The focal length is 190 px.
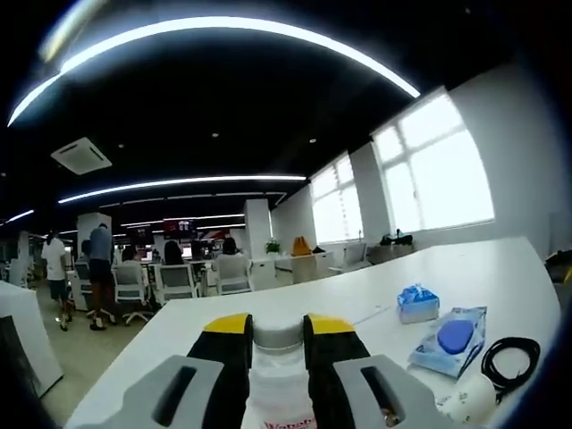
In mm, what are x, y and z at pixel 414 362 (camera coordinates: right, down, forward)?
(210, 215, 183)

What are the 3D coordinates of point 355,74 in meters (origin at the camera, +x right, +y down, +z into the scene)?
(0.980, -2.030, 1.758)

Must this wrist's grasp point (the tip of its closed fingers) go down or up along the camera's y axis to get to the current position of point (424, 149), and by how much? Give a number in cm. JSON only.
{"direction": "up", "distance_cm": 111.3}

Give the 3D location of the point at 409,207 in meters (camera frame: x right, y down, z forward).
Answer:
(1.858, -0.275, 2.275)

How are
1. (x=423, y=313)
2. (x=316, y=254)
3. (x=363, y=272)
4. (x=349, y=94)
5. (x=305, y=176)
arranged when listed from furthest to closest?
(x=305, y=176) → (x=316, y=254) → (x=349, y=94) → (x=363, y=272) → (x=423, y=313)

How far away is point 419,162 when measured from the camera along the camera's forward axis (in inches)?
78.97

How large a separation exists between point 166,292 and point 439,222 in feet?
12.184

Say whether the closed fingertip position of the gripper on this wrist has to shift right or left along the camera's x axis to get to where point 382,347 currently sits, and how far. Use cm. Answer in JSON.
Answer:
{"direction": "right", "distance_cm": 20.2}

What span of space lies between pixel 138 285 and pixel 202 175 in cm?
254.2

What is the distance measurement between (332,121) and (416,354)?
3.341 metres

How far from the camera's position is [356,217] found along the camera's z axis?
3.427 metres

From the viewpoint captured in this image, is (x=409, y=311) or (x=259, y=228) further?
(x=259, y=228)

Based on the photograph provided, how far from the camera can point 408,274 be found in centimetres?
78.2

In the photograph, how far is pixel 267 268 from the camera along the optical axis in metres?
3.169

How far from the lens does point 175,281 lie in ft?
7.224

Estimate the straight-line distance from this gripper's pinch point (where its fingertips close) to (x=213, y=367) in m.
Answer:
0.076

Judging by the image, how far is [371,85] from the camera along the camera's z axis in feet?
6.276

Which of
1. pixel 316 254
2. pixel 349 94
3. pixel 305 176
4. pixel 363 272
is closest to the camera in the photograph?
pixel 363 272

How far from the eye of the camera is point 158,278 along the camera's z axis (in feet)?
7.048

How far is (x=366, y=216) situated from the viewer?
3090mm

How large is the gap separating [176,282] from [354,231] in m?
3.198

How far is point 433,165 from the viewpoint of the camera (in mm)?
1801

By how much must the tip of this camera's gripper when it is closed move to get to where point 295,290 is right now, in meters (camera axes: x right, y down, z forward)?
(0.072, 0.277, 0.814)

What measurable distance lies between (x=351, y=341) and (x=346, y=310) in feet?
1.749

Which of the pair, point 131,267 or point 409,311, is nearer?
point 409,311

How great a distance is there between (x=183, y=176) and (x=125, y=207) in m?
1.917

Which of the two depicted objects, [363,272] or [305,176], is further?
[305,176]
